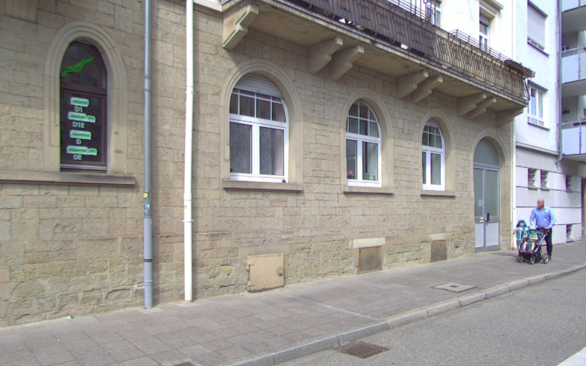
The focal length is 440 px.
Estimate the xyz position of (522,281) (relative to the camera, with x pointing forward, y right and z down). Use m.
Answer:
(8.89, 4.59, 1.91)

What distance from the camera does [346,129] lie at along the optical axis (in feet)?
30.5

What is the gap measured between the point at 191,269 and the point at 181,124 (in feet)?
7.00

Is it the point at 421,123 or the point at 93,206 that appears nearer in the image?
the point at 93,206

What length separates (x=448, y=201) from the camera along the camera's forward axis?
476 inches

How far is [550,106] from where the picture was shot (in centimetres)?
1770

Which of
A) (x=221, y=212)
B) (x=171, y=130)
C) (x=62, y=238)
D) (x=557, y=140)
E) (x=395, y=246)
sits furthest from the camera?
(x=557, y=140)

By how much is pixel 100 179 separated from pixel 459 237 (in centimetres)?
992

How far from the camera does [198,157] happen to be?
6836 millimetres

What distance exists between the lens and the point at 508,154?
14.9 meters

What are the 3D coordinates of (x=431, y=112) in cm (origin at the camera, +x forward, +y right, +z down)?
(1163, 359, -176)

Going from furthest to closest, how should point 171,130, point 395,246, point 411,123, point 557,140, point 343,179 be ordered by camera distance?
point 557,140 > point 411,123 > point 395,246 > point 343,179 > point 171,130

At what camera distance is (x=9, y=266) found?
5000mm

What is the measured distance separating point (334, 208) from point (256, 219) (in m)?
2.01

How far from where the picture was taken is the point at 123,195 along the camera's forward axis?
6008 millimetres

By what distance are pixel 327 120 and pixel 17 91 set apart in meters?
5.48

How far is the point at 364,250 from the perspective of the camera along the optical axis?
31.2 ft

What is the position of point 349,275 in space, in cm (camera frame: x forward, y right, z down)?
(906, 118, 185)

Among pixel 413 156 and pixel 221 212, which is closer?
pixel 221 212

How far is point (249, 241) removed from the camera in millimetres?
7412

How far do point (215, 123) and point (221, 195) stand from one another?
44.6 inches

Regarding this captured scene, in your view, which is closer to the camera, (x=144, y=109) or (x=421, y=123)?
(x=144, y=109)

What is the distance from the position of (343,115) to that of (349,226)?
2.26 meters
